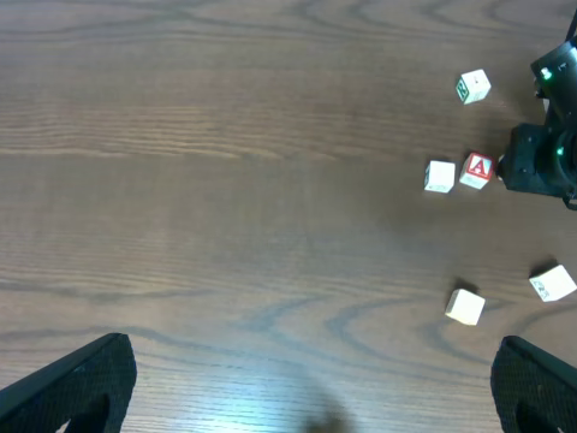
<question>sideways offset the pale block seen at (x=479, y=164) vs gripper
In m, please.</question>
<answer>right: 0.208 m</answer>
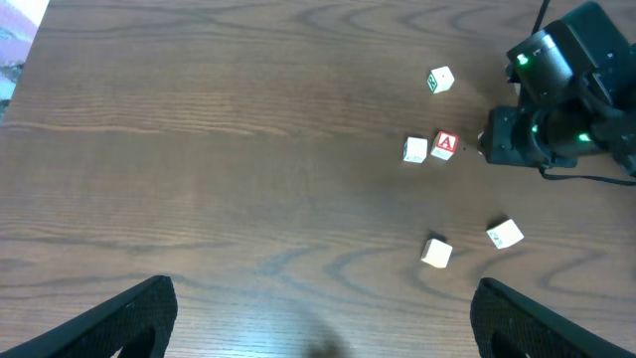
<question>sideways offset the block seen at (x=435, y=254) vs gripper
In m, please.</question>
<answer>right: 0.161 m</answer>
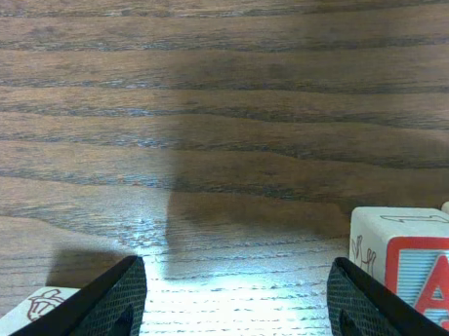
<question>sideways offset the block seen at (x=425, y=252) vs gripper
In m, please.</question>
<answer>right: 0.050 m</answer>
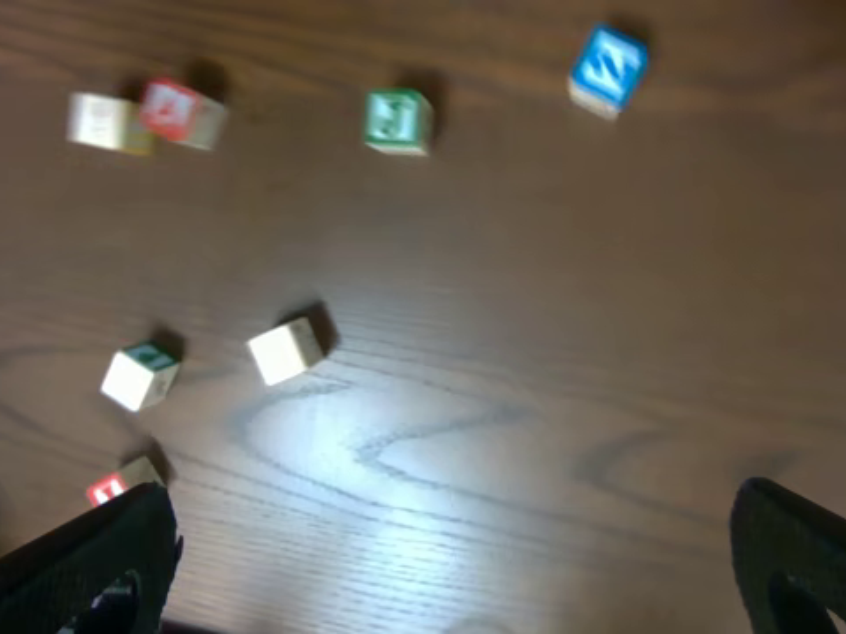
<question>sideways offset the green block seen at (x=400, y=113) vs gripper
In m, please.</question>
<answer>left: 0.025 m</answer>
